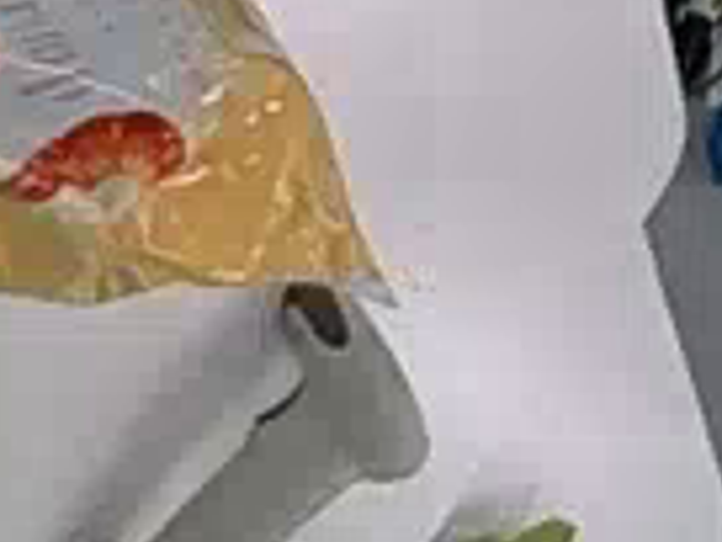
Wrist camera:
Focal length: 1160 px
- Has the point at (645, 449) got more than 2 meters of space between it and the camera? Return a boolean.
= False
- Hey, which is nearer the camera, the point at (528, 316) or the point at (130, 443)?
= point at (130, 443)
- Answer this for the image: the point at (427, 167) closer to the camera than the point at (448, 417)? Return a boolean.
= True
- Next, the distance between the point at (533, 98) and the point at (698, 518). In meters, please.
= 0.68
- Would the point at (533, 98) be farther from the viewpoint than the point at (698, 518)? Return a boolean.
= False
